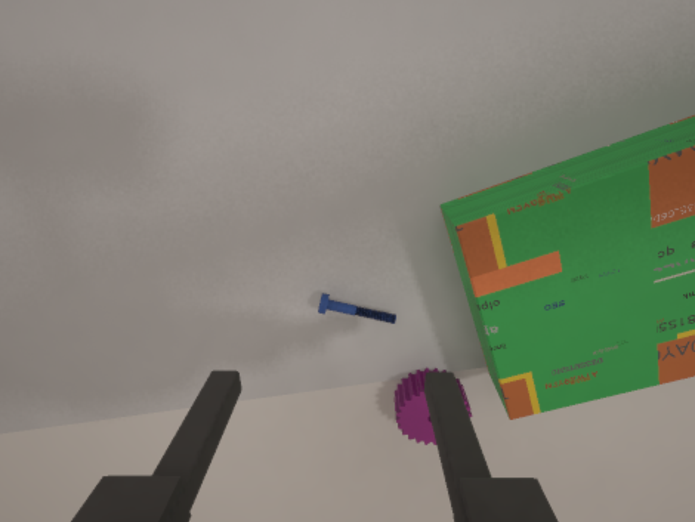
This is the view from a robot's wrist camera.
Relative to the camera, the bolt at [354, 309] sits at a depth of 20 cm.
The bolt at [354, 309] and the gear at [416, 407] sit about 7 cm from each other.
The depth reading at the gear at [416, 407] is 21 cm.
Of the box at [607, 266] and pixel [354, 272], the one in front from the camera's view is the box at [607, 266].
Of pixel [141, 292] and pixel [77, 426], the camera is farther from pixel [77, 426].
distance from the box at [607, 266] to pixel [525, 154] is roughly 6 cm
